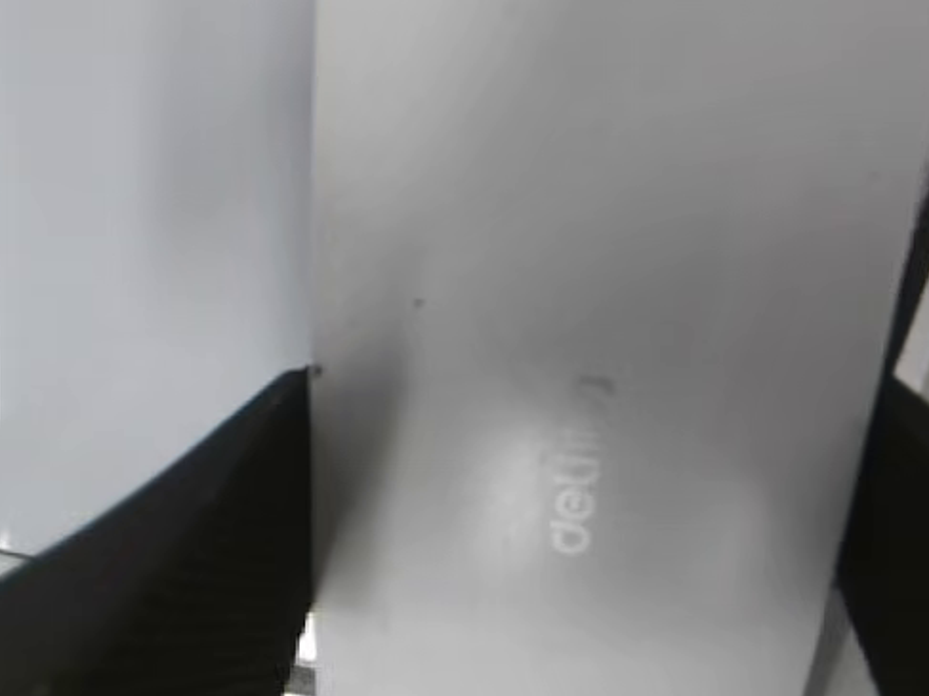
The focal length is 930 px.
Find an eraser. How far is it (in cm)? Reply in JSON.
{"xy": [609, 248], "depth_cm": 9.5}
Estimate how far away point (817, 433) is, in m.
0.10
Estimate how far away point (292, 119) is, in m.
0.14
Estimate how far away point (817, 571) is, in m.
0.11
